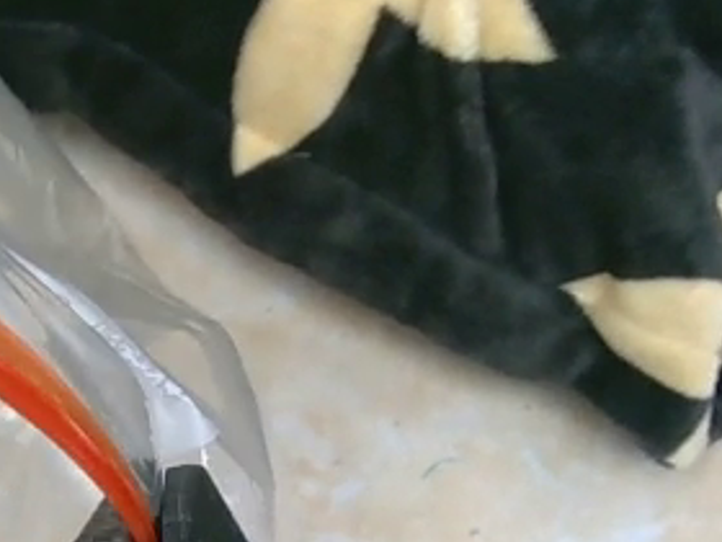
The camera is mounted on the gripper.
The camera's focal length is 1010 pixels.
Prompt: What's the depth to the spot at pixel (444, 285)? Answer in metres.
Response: 0.363 m

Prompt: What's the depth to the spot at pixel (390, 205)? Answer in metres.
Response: 0.359 m

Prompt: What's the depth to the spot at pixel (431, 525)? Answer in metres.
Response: 0.376 m

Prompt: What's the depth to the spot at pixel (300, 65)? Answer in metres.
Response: 0.334 m

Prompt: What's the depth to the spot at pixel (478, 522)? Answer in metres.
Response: 0.382 m

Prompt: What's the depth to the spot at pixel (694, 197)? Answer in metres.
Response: 0.345 m

